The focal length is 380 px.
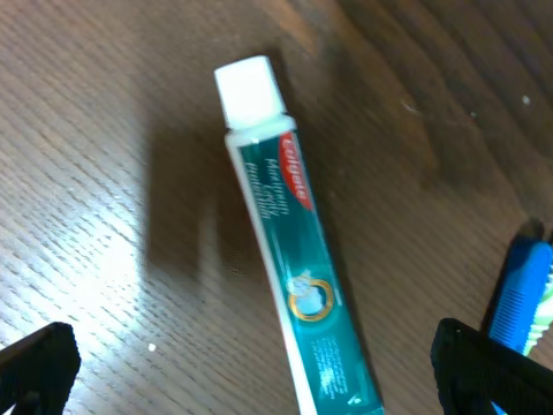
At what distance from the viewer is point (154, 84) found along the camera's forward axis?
0.398 ft

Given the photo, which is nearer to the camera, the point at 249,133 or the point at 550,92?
the point at 249,133

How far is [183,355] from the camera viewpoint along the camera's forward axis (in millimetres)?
141

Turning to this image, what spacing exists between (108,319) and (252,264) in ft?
0.19

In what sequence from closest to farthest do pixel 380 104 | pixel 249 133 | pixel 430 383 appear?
1. pixel 249 133
2. pixel 380 104
3. pixel 430 383

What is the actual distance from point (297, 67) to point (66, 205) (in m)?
0.09

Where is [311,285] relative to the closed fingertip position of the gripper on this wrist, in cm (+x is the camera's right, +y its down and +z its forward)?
(2.0, -0.9, 2.8)

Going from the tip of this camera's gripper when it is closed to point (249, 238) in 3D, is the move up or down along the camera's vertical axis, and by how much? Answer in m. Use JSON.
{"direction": "up", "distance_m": 0.023}

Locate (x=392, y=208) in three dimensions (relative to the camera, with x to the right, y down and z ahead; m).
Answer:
(0.042, 0.000, 0.140)

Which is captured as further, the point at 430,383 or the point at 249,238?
the point at 430,383

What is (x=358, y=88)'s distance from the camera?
0.13 meters

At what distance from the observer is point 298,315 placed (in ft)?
0.41

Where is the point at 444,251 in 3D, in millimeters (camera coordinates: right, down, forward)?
(63, 17, 146)

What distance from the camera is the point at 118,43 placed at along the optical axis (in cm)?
11.7

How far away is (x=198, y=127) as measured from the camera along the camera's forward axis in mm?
126

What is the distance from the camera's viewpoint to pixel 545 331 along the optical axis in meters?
0.16

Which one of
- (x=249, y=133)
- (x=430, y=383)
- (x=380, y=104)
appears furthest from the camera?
(x=430, y=383)

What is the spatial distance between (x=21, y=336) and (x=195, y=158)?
0.09 meters

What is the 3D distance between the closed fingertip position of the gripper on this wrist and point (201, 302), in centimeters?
4.8

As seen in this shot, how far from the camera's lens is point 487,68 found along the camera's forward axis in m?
0.13

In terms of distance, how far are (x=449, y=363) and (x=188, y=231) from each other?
0.09m

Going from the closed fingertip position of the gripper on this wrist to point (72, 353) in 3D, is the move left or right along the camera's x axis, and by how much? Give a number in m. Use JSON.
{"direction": "left", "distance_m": 0.043}

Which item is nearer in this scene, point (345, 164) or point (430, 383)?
point (345, 164)

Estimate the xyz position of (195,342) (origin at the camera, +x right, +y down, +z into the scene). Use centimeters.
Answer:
(-3.1, 5.2, 14.1)

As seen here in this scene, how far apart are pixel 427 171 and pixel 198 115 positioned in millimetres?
84

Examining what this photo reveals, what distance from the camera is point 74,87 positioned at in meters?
0.12

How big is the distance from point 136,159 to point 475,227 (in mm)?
126
